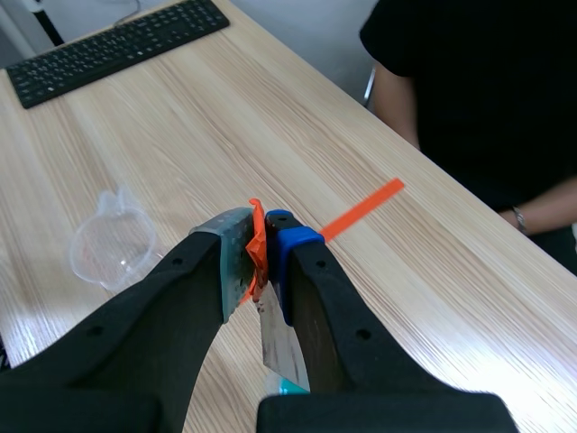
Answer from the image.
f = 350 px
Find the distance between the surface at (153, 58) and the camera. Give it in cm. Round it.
68 cm.
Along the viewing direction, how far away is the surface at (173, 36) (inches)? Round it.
27 in.
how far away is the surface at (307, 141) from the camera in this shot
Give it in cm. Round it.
56 cm.
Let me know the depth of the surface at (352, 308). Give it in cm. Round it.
7 cm.
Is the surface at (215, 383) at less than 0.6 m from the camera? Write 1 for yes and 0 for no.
1
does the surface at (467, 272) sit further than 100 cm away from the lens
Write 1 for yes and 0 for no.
0
